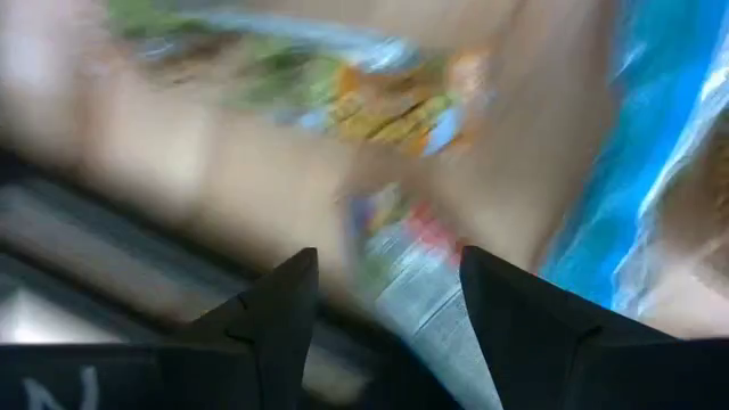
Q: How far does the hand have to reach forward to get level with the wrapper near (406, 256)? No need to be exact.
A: Approximately 2 centimeters
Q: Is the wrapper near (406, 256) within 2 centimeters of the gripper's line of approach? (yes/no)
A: Yes
